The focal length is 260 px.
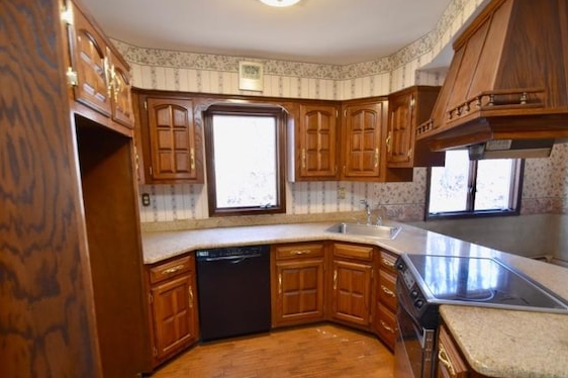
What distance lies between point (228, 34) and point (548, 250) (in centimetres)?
497

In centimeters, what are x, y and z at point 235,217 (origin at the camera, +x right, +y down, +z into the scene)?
(-51, 31, 280)

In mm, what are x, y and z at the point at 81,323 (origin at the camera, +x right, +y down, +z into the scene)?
(-763, 512, 997)

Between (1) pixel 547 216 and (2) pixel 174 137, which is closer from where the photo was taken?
(2) pixel 174 137

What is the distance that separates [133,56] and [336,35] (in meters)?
1.74

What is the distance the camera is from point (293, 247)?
2.33 meters

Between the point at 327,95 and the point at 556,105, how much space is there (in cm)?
198

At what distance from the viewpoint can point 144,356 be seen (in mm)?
1852

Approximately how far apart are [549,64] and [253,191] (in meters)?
2.38

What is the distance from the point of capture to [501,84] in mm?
1121

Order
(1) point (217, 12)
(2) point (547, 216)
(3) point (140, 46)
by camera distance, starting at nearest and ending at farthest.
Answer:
1. (1) point (217, 12)
2. (3) point (140, 46)
3. (2) point (547, 216)

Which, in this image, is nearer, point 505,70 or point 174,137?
point 505,70

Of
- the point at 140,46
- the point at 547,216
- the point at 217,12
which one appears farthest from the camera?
the point at 547,216

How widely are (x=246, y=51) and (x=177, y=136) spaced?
1.01m

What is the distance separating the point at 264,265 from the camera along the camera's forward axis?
7.48ft

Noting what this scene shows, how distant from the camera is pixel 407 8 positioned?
179 cm

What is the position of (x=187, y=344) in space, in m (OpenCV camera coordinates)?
(-0.79, 1.28, 2.14)

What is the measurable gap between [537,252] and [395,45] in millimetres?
3644

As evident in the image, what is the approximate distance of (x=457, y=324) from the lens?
974 millimetres

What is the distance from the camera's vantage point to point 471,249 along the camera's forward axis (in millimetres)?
1922

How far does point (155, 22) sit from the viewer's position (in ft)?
6.56

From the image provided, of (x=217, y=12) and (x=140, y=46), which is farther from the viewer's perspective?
(x=140, y=46)

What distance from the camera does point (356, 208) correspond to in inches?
120
